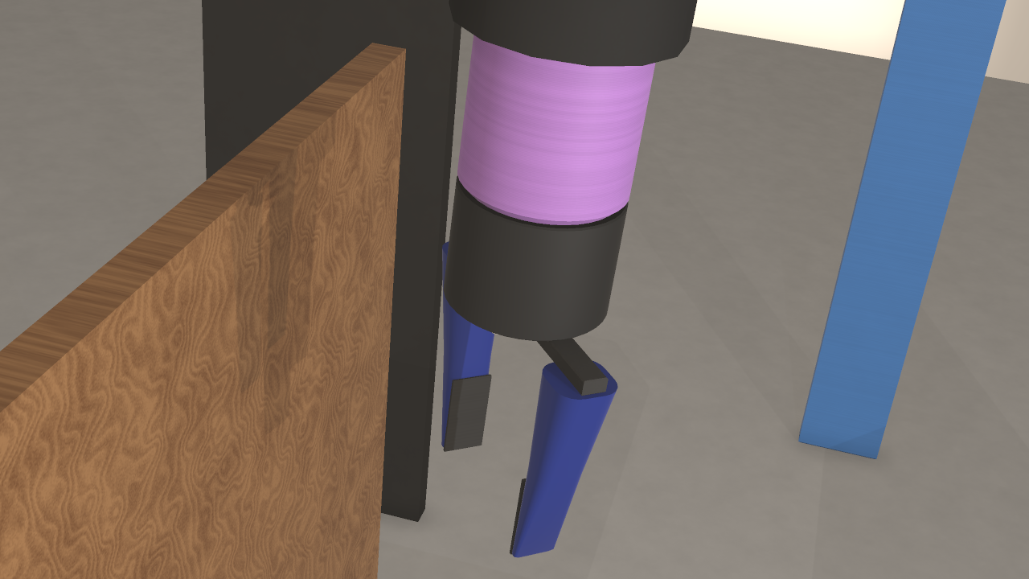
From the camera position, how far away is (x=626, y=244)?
289.1 centimetres

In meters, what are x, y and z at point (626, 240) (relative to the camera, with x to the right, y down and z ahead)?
(0.250, -0.110, 2.908)

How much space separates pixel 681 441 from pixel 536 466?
1.828m

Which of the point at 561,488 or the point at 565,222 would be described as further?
the point at 561,488

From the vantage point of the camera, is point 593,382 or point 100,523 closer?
point 593,382

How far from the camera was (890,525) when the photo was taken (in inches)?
82.85

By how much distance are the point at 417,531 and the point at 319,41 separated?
2.492 feet

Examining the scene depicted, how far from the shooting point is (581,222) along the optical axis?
43.0 cm

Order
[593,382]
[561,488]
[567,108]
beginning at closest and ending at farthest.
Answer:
[567,108] < [593,382] < [561,488]

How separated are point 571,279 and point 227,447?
8.98 inches

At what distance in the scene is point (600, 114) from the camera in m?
0.410

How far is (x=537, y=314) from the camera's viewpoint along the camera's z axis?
1.454 ft

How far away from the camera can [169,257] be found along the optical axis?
499 mm

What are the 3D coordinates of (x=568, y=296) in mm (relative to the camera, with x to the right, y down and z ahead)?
(18, 2, 442)

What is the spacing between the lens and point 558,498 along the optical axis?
1.545 ft

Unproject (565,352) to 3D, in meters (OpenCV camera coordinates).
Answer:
(0.017, 0.022, 0.445)

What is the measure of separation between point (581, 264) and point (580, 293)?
0.012 m

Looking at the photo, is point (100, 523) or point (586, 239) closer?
point (586, 239)

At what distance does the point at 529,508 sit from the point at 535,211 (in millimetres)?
114

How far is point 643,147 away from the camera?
3.382 meters

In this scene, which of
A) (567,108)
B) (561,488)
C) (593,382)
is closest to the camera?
(567,108)

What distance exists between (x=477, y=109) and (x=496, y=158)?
0.056ft

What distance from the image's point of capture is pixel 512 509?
2.051 meters
